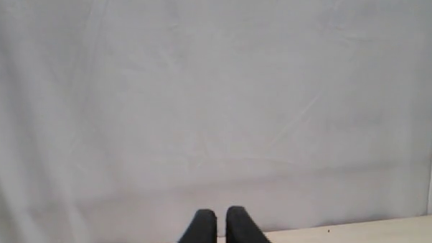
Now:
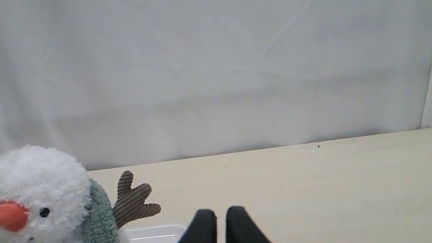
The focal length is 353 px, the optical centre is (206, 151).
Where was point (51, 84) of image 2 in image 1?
[76, 170]
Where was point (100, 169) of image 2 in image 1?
out of view
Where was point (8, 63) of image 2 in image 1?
[38, 151]
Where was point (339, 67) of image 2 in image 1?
[343, 156]
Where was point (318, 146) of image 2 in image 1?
[328, 230]
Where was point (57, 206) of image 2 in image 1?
out of view
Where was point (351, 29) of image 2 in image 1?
[352, 123]
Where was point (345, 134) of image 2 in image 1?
[353, 218]
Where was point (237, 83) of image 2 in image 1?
[247, 170]
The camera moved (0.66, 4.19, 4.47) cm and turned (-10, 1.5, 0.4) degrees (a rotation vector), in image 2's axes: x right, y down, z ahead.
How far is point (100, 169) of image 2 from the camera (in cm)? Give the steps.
In image 1: out of view, so can't triangulate
Depth ~ 77.1 cm
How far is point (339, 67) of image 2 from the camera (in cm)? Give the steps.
In image 1: (343, 156)
Lens distortion: small
With the camera's turn undone = (343, 156) rotated by (10, -1.5, -0.4) degrees = (334, 93)
Shift in y = 93 - 67 = 26 px
Pixels from centre = 93 - 151 = -58 px
Depth = (focal length * move down - pixels from centre * move ahead) / shift = (353 * 4.19 - (-58) * 4.47) / 26 = (1479.07 - (-259.26)) / 26 = 1738.33 / 26 = 66.9 cm
